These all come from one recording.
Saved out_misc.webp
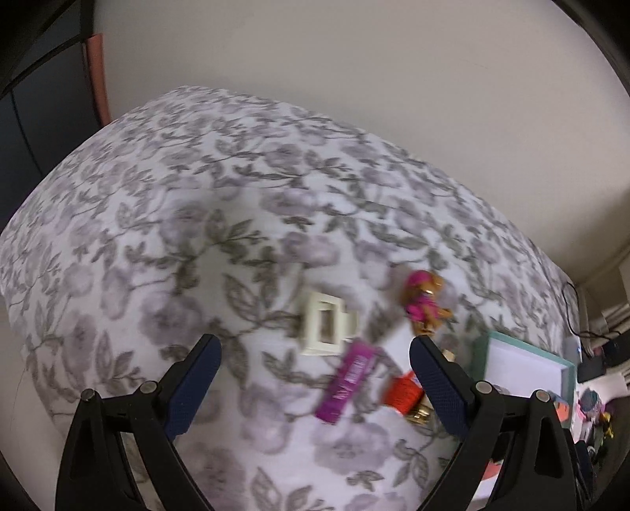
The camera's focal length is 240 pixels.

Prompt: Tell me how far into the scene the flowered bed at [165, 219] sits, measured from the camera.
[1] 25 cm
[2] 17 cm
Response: 1

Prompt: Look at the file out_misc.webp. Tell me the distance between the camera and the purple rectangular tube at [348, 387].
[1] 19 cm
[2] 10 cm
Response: 1

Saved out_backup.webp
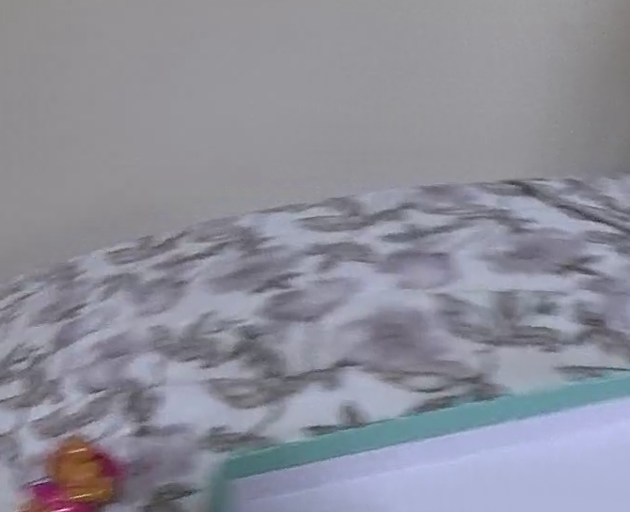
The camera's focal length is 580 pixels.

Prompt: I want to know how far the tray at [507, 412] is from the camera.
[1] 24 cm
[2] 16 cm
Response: 1

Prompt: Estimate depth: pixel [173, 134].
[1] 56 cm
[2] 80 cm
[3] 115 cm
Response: 1

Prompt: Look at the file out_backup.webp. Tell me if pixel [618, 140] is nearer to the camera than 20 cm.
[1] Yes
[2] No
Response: 2

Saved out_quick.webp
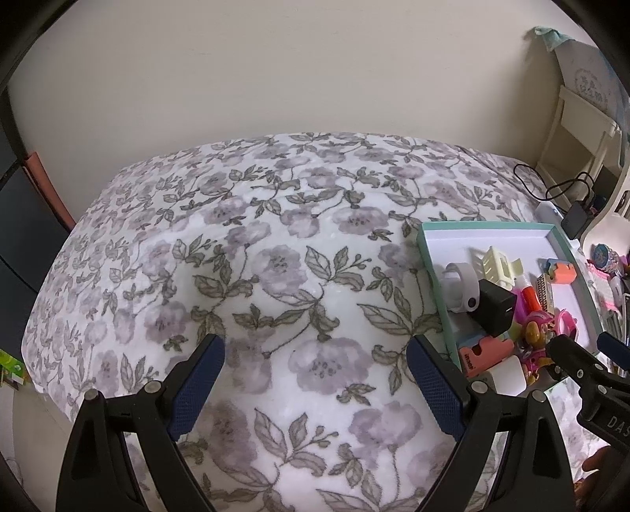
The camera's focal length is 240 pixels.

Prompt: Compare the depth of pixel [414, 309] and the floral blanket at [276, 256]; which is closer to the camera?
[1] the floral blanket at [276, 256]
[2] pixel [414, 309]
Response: 2

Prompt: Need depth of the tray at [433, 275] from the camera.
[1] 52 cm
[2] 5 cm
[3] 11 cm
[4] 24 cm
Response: 4

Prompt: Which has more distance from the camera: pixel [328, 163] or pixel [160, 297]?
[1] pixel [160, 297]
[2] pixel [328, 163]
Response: 2

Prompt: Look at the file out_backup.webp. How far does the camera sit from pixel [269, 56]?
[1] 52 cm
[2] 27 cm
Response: 1

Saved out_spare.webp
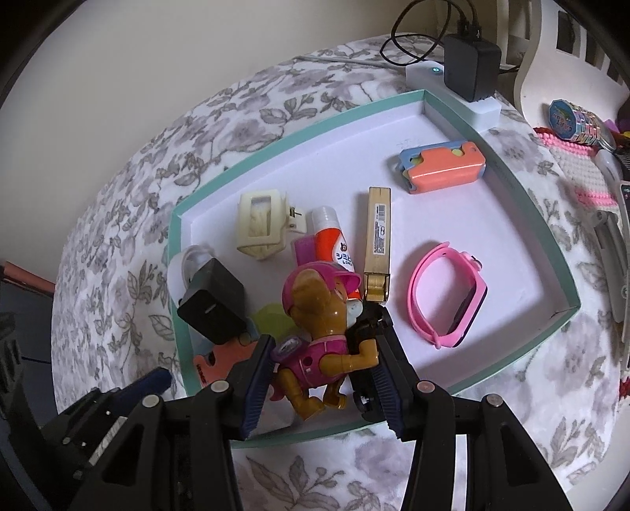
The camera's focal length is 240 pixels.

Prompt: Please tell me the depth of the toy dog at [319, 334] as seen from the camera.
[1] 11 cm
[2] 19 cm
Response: 1

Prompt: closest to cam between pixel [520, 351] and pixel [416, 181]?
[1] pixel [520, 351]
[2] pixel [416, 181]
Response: 1

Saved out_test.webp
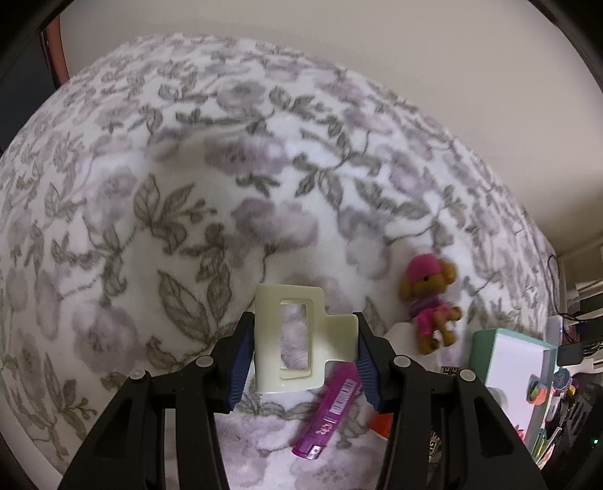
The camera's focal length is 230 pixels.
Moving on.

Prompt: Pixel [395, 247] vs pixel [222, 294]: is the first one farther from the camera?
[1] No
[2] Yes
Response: 2

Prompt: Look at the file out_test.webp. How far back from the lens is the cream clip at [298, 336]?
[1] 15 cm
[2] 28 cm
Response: 1

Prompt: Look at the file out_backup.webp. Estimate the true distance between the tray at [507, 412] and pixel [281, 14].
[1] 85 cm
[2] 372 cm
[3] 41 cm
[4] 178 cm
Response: 3

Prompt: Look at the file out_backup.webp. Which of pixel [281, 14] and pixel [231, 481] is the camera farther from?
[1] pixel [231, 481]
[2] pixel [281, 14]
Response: 2

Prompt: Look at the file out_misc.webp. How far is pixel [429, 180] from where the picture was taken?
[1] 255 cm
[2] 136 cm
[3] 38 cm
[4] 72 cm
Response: 3

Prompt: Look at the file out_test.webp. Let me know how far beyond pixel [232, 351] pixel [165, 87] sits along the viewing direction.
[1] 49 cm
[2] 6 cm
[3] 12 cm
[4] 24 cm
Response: 3

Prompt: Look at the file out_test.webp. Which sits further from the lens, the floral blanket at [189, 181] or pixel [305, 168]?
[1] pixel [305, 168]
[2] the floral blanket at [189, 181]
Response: 1

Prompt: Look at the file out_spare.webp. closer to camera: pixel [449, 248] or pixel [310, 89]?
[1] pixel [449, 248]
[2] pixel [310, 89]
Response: 1

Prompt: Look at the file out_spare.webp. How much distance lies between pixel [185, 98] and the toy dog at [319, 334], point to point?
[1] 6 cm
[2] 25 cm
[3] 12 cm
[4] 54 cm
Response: 4

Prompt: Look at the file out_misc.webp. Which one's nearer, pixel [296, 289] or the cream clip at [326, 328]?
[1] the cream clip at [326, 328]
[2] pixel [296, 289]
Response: 1

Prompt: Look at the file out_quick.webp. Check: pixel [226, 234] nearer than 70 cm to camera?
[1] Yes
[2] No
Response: 1

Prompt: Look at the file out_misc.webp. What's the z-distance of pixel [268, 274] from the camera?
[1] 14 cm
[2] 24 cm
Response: 2

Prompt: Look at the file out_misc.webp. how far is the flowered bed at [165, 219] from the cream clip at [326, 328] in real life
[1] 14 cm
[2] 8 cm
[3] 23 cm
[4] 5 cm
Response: 3

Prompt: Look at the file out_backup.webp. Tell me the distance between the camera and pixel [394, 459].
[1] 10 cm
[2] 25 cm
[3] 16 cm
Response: 2

